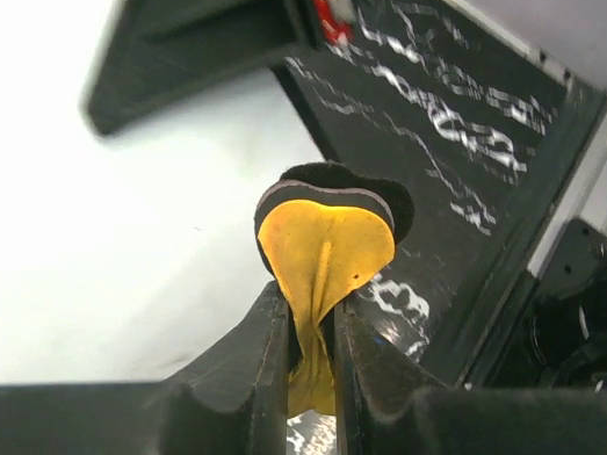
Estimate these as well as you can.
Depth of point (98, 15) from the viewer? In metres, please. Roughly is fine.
The depth of point (98, 15) is 0.17 m.
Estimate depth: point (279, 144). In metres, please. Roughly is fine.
Point (279, 144) has a depth from the camera of 0.20 m.
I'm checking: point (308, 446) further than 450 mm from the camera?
no
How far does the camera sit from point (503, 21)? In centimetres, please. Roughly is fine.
In this image, the depth of point (503, 21) is roughly 49 cm.
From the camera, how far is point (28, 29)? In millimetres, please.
In this image, the depth of point (28, 29) is roughly 164 mm.
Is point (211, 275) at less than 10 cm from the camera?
no
